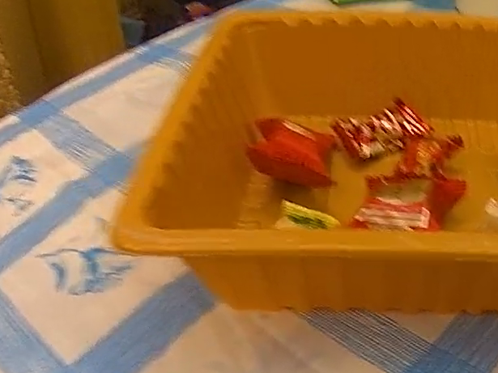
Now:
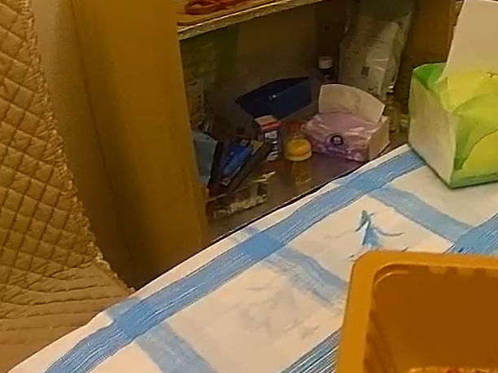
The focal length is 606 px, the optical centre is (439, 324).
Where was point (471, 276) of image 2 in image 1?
[322, 25]
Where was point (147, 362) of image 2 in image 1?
[41, 139]
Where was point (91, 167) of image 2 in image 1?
[29, 67]
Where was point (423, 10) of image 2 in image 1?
out of view
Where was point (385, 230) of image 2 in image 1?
hidden
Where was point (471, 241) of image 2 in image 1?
hidden
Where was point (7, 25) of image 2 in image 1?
out of view
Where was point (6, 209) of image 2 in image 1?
out of view
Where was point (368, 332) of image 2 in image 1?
[218, 59]
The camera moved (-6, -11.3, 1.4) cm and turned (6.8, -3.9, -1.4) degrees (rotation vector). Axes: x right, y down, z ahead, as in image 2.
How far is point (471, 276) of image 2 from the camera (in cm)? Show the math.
Same point in image 1: (322, 25)
Lens distortion: too large to triangulate
Estimated depth ≈ 33.5 cm
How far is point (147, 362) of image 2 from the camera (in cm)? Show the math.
Same point in image 1: (41, 139)
Lens distortion: too large to triangulate
Estimated depth ≈ 34.7 cm
